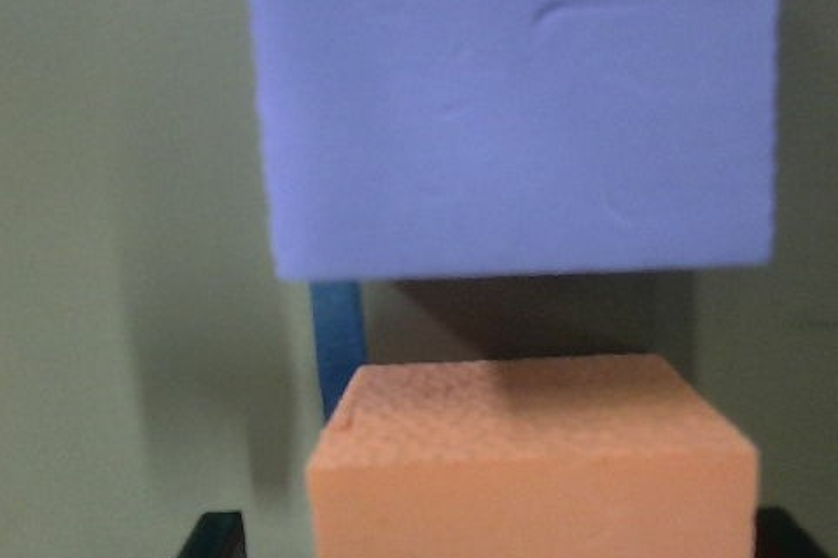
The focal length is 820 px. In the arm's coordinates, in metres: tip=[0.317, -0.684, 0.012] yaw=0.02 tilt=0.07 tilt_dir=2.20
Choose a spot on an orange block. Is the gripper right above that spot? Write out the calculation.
Orange block: pixel (532, 523)
Where the gripper would land: (491, 528)
Gap right in the picture ≈ 0.005 m
Gap up in the picture ≈ 0.020 m
Picture right, in the arm's axes = (cos(yaw), sin(yaw)) = (cos(0.02), sin(0.02)) = (1.000, 0.020)
Picture up, in the arm's axes = (-sin(yaw), cos(yaw)) = (-0.020, 1.000)
Move = gap right × picture right + gap up × picture up = 0.005 × (1.000, 0.020) + 0.020 × (-0.020, 1.000) = (0.005, 0.020) m
New position = tip + move = (0.317, -0.684) + (0.005, 0.020) = (0.322, -0.664) m
Length of the move = √(0.005² + 0.020²) = 0.021 m
Lined up (within 0.02 m)? 0.021 ≥ 0.02, so no
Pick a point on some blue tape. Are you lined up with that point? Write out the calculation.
Blue tape: pixel (338, 310)
Where the gripper would land: (491, 528)
Gap right in the picture ≈ -0.029 m
Gap up in the picture ≈ 0.042 m
Picture right, in the arm's axes = (cos(yaw), sin(yaw)) = (cos(0.02), sin(0.02)) = (1.000, 0.020)
Picture up, in the arm's axes = (-sin(yaw), cos(yaw)) = (-0.020, 1.000)
Move = gap right × picture right + gap up × picture up = -0.029 × (1.000, 0.020) + 0.042 × (-0.020, 1.000) = (-0.030, 0.041) m
New position = tip + move = (0.317, -0.684) + (-0.030, 0.041) = (0.287, -0.643) m
Length of the move = √((-0.030)² + 0.041²) = 0.051 m
Lined up (within 0.02 m)? 0.051 ≥ 0.02, so no
